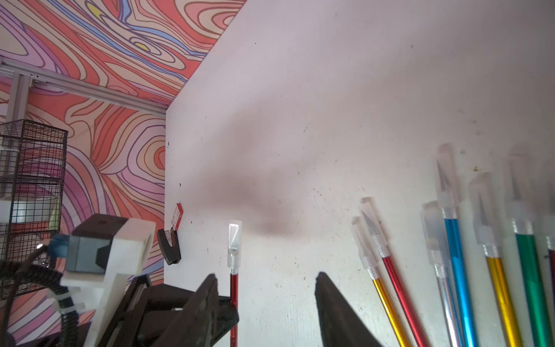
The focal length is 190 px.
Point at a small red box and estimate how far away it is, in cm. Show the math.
Pixel: (178, 213)
Edge pixels: (173, 229), (181, 204)
Span in the image = √((181 - 173)² + (229 - 204)²) = 26 px
True span ≈ 7.6 cm
Distance from the camera = focal length · true span / span in the image = 190 · 7.6 / 26 = 55.5 cm
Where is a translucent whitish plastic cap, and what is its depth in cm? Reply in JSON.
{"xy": [430, 213], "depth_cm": 16.9}
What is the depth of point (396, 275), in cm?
18.4
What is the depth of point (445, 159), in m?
0.17
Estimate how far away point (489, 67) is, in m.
0.15
